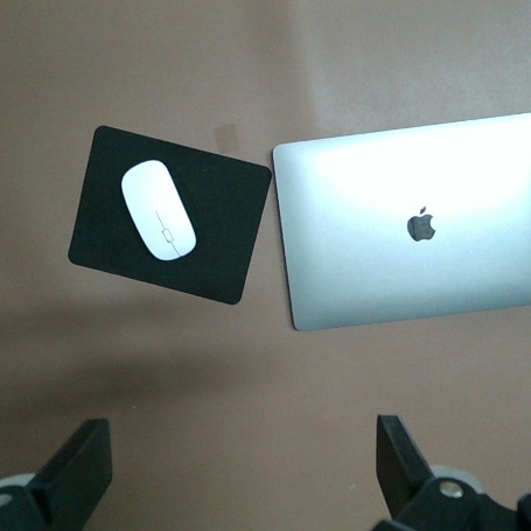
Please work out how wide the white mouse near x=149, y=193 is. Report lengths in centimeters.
5.6 cm wide.
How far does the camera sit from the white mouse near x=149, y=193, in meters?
0.491 m, roughly.
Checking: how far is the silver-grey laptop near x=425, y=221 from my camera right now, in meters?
Looks like 0.501 m.
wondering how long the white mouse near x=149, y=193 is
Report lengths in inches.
Roughly 4.4 in.
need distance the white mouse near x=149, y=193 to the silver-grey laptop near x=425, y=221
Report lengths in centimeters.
30.4 cm
